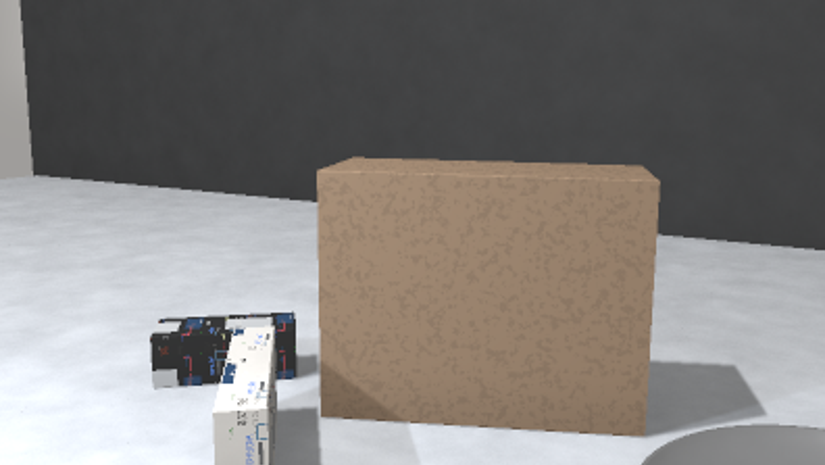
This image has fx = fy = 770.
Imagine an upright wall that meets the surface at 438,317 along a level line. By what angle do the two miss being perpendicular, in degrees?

~90°

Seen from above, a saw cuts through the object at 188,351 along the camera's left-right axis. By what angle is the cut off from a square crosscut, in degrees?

~81°

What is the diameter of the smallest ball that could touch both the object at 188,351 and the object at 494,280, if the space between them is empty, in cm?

~3.9 centimetres

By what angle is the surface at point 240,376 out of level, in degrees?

~0°

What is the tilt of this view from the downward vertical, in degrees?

~79°

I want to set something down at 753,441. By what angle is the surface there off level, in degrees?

~36°

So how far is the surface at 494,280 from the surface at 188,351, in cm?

~24.9 centimetres

